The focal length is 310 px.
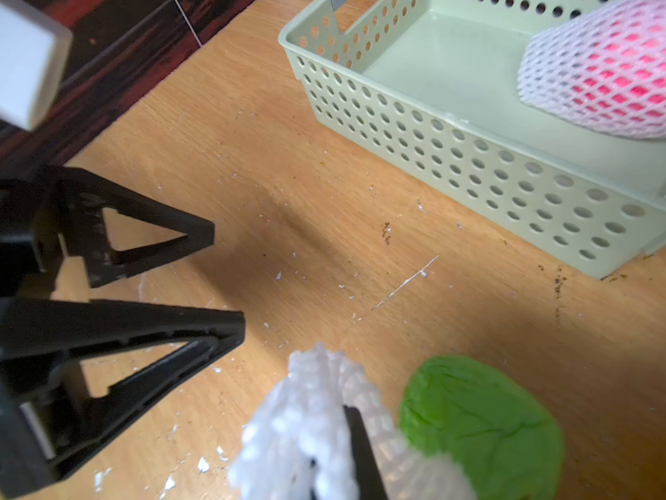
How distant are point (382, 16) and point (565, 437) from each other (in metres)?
0.345

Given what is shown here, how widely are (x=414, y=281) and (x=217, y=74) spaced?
1.219ft

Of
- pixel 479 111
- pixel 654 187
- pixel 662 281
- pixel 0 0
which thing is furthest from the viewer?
pixel 479 111

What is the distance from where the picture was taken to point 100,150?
39.6 cm

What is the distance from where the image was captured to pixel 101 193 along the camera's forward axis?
16.2 centimetres

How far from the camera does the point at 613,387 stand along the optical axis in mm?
172

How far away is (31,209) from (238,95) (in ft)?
0.983

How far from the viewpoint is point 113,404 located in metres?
0.115

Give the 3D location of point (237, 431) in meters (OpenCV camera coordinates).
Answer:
(-0.066, 0.116, 0.208)

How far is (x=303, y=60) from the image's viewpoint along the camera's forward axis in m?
0.246

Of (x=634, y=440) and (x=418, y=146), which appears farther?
(x=418, y=146)

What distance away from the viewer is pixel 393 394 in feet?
0.641

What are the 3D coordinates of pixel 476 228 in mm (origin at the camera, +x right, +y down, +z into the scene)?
(107, -15, 232)

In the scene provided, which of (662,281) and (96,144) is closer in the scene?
(662,281)

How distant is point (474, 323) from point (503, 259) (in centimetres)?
4.9

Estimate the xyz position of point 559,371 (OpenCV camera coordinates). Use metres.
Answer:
(0.132, 0.066, 0.181)

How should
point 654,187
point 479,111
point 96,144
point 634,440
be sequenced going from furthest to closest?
point 96,144
point 479,111
point 654,187
point 634,440

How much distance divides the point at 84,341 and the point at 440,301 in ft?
0.636

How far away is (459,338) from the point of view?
0.201m

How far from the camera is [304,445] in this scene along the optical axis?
3.20 inches

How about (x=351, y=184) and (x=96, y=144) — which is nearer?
(x=351, y=184)

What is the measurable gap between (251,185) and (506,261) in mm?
230

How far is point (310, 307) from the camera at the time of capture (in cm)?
23.5
